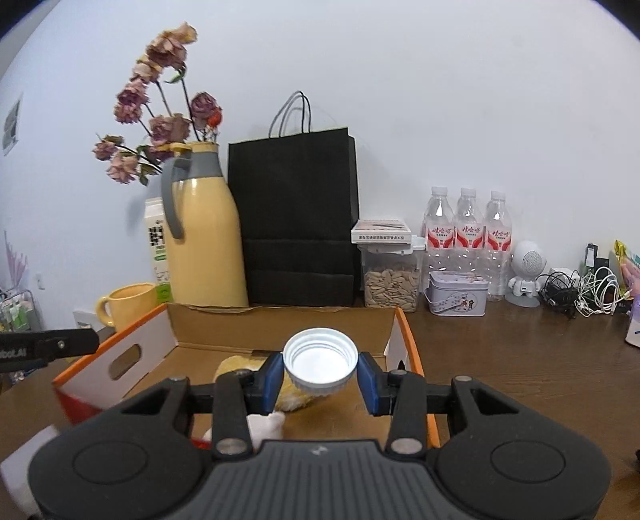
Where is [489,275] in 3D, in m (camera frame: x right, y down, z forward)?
(0.339, -0.028, 0.531)

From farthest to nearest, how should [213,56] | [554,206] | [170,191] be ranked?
[213,56] > [554,206] > [170,191]

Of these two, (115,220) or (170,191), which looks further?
(115,220)

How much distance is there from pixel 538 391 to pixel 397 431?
12.74 inches

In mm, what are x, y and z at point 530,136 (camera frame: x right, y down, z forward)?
(451, -328, 459)

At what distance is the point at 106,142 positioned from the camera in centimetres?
50.3

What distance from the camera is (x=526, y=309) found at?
0.493 meters

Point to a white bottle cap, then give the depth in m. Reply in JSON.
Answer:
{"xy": [320, 362], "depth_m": 0.139}

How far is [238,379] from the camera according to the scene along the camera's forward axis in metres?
0.094

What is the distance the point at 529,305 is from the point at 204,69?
37.13 inches

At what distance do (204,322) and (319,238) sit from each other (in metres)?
0.250

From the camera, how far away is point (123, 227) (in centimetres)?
77.6

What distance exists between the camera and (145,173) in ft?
1.691

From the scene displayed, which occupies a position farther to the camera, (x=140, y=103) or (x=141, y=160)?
(x=141, y=160)

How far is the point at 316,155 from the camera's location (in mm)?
484

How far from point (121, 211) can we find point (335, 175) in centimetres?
70.9

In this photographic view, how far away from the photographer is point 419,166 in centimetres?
54.9

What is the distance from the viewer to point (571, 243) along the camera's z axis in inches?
19.74

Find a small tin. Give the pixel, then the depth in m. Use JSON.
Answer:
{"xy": [456, 294], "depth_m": 0.475}
